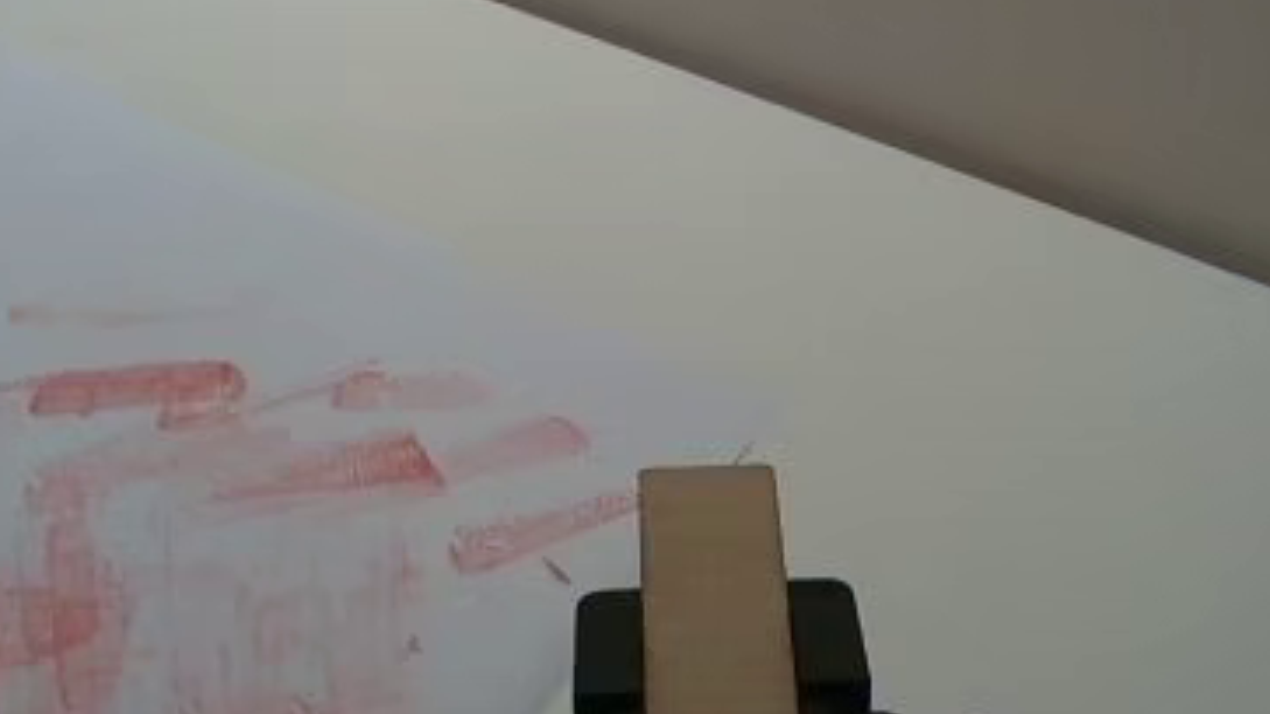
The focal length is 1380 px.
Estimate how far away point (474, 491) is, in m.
0.267
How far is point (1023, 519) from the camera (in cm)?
27.8
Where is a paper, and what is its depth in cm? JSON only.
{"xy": [92, 593], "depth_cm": 23.8}
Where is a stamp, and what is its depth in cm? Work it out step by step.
Pixel: (718, 642)
Edge pixels: (641, 686), (795, 680)
Span in pixels = sqrt((795 - 641)^2 + (686 - 680)^2) = 154 px
Actual span: about 1.7 cm
Distance = focal length * actual span / span in pixels = 1380 * 1.7 / 154 = 15.2 cm
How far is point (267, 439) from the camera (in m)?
0.271
